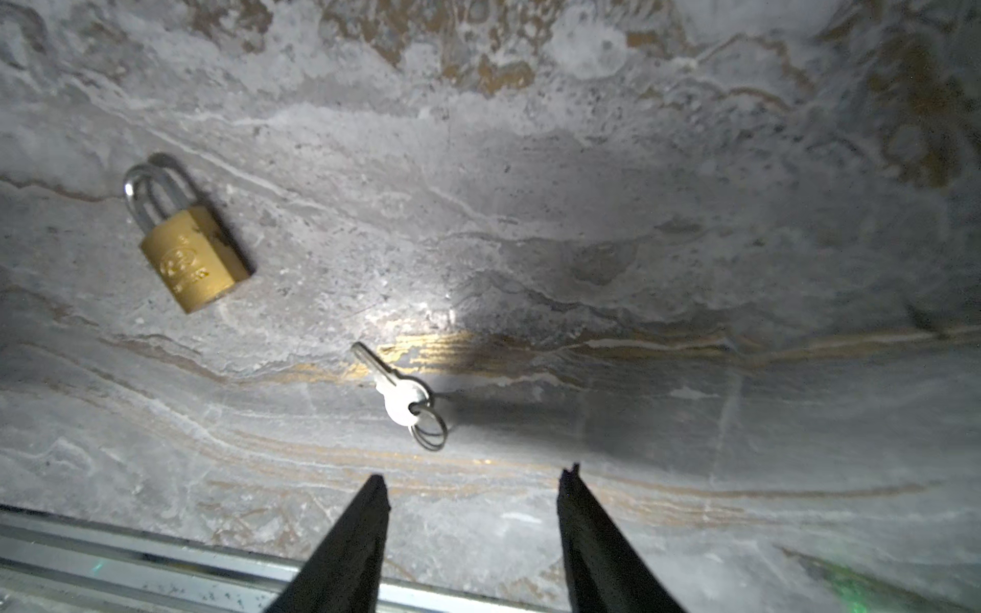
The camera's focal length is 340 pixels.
1. From this photo, how wide is the brass padlock?
0.023 meters
2. Estimate how far from the lens the brass padlock is.
0.103 meters
3. distance from the silver key at (403, 392) to the brass padlock at (192, 256)?
0.075 meters
